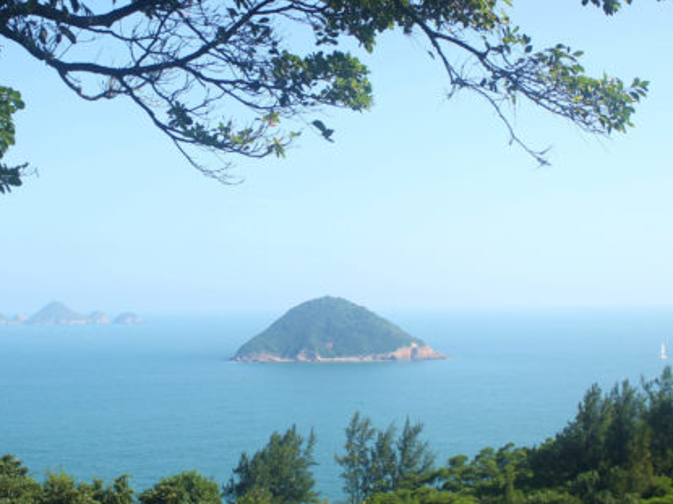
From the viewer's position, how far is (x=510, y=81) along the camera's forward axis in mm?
4089

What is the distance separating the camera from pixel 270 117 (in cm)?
469

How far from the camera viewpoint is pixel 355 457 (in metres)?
38.3

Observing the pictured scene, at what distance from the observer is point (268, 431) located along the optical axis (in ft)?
216

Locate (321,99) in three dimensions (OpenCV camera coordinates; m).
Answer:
(-0.10, -0.95, 4.81)

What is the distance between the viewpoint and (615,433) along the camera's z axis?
2382 cm

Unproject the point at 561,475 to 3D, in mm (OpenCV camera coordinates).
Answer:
(6338, 6322, 22913)

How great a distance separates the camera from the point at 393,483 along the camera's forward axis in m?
36.7

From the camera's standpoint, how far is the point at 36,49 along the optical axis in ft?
14.2

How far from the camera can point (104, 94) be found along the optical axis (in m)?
4.51

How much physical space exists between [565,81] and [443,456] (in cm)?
5637

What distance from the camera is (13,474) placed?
960cm

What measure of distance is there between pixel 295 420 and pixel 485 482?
49.6m

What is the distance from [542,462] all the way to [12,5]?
74.7ft

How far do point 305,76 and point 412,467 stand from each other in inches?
1393

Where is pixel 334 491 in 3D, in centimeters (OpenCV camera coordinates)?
(-21, 1573, 5201)

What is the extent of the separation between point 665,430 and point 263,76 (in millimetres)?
22258
